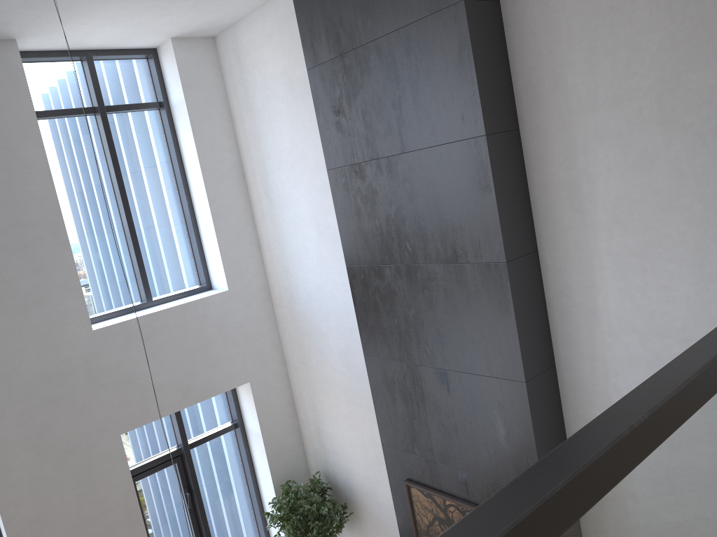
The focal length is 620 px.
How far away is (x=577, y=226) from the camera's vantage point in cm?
354

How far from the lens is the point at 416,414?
453 cm

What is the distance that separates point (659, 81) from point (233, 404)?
4.99m

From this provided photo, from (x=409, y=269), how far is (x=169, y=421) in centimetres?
330

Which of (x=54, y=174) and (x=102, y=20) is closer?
(x=102, y=20)

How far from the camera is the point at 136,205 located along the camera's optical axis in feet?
19.5

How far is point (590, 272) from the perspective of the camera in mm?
3543

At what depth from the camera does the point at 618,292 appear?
3.44m

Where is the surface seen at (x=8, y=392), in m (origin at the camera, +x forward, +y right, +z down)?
(4.84, -2.73, 0.97)

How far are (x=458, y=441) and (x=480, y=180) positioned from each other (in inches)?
71.9

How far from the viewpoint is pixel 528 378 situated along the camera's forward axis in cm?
370

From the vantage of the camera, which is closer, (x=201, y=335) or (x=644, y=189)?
(x=644, y=189)

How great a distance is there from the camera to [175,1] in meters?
4.73

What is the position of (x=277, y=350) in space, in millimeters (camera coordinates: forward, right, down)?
(6391, -832, 847)

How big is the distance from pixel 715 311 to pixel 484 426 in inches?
61.9

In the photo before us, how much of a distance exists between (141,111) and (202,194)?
1.00 meters

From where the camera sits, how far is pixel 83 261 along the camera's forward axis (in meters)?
5.64

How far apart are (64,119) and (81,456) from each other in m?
2.94

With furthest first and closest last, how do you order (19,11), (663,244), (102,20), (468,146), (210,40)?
(210,40) > (102,20) > (19,11) > (468,146) > (663,244)

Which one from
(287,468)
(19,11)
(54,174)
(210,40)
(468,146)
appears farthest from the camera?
(287,468)

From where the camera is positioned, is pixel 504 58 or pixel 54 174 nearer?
pixel 504 58

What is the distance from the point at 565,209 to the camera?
11.7ft

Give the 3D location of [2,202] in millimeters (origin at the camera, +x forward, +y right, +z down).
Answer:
(4825, -2767, -514)
